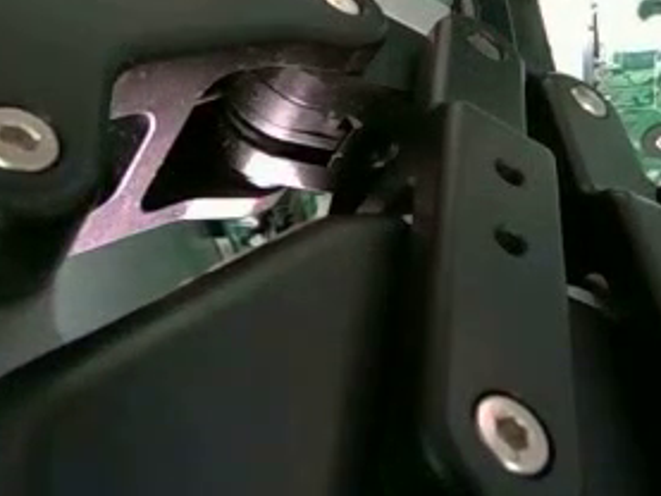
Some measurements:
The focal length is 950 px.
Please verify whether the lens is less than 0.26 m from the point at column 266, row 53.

yes

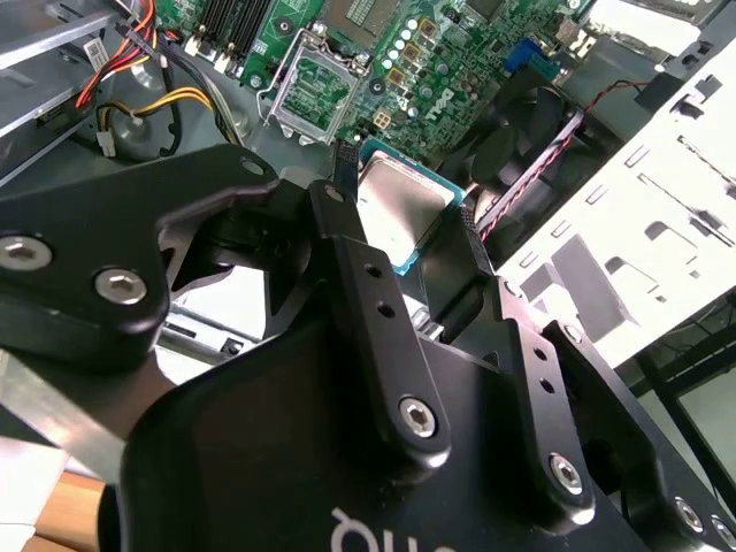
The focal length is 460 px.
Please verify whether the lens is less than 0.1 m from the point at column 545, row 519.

yes

